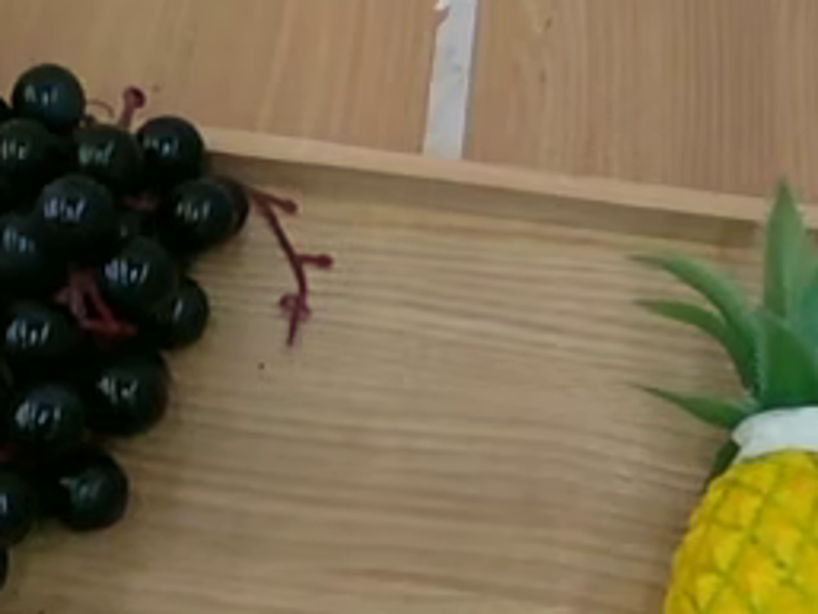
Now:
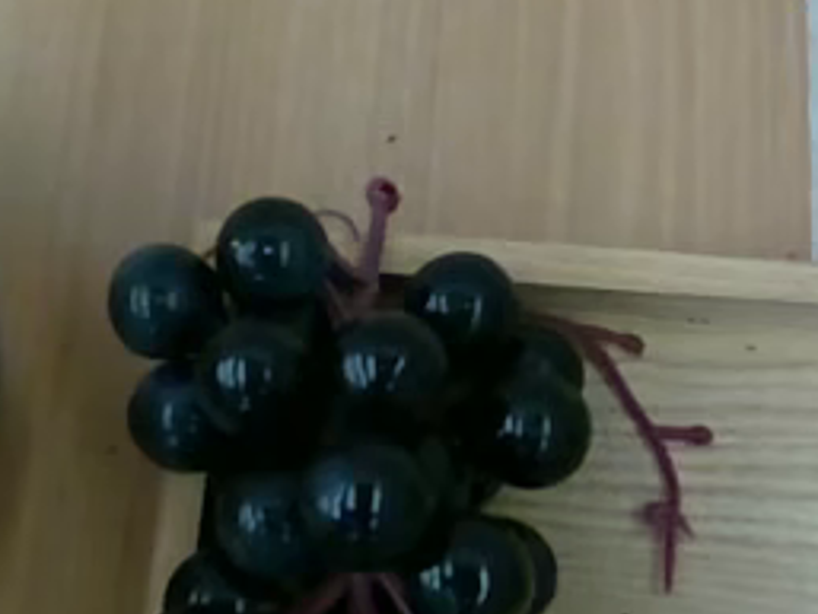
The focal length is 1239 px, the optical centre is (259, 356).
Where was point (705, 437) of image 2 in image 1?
[327, 262]
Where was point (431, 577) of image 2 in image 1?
[111, 269]
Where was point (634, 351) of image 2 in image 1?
[290, 210]
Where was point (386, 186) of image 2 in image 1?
[137, 92]
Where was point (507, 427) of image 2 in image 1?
[180, 209]
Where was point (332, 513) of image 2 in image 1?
[51, 215]
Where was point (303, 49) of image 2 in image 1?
[107, 30]
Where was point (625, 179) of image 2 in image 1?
[306, 121]
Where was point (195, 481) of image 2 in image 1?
out of view
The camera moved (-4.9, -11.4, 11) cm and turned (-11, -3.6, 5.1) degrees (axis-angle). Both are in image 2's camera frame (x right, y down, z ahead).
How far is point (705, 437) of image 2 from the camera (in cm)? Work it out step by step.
In image 1: (327, 262)
Lens distortion: small
Without the rotation = (327, 262) rotated by (11, 3.6, -5.1) degrees = (389, 6)
Parallax in y = 6 − 437 = -431 px
Pixels from centre = 6 − 356 = -350 px
Depth = (focal length × move down − pixels from centre × move ahead) ÷ parallax = (1239 × (-11.4) − (-350) × 11) ÷ (-431) = (-14124.6 − (-3850)) ÷ (-431) = -10274.6 ÷ (-431) = 23.8 cm
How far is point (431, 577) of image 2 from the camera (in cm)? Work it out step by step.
In image 1: (111, 269)
Lens distortion: small
Without the rotation = (111, 269) rotated by (11, 3.6, -5.1) degrees = (168, 36)
Parallax in y = 36 − 577 = -541 px
Pixels from centre = 36 − 356 = -320 px
Depth = (focal length × move down − pixels from centre × move ahead) ÷ parallax = (1239 × (-11.4) − (-320) × 11) ÷ (-541) = (-14124.6 − (-3520)) ÷ (-541) = -10604.6 ÷ (-541) = 19.6 cm
